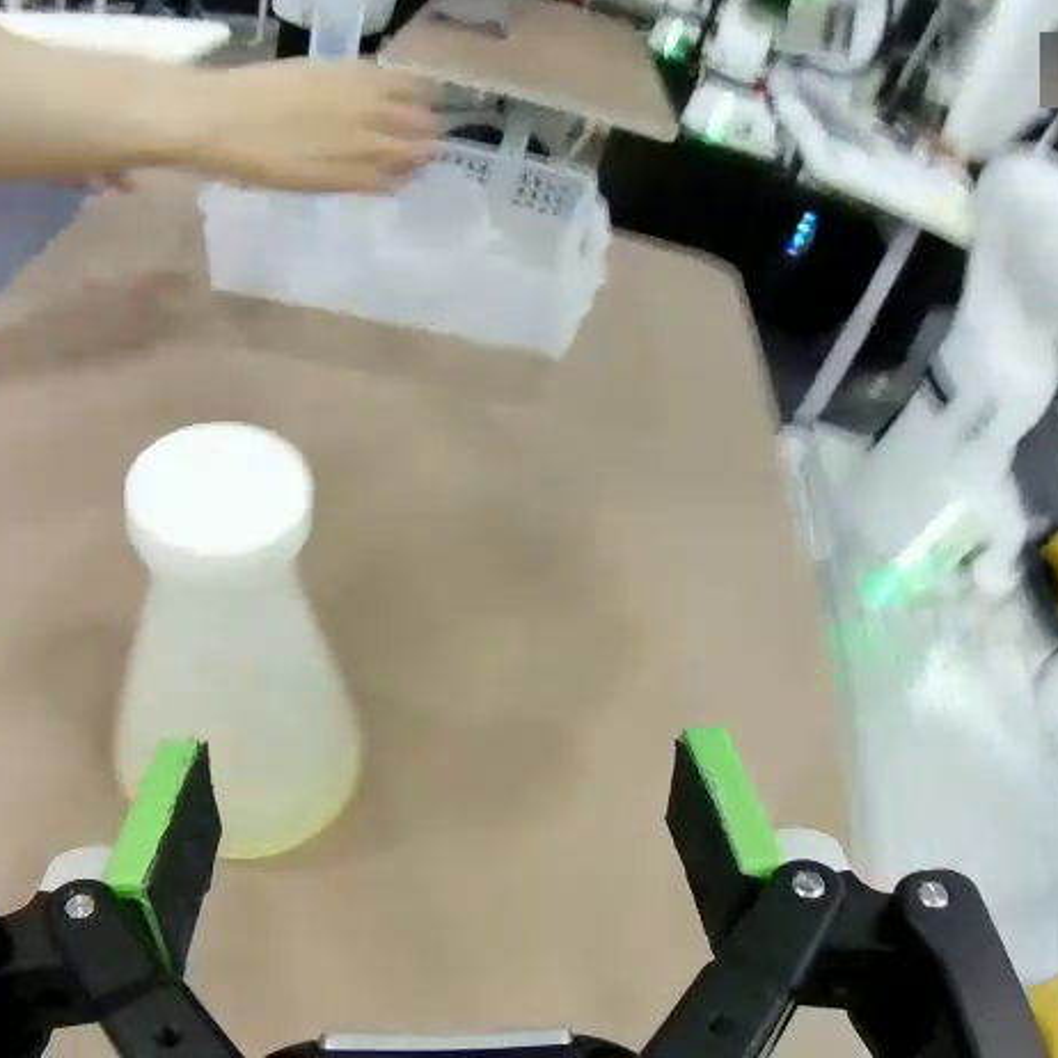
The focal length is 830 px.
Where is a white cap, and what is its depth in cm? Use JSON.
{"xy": [216, 495], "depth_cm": 21.9}
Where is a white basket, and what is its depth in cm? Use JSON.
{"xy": [498, 278], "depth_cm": 54.4}
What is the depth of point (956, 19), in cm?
314.4
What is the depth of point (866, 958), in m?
0.09
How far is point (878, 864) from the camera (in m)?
0.49
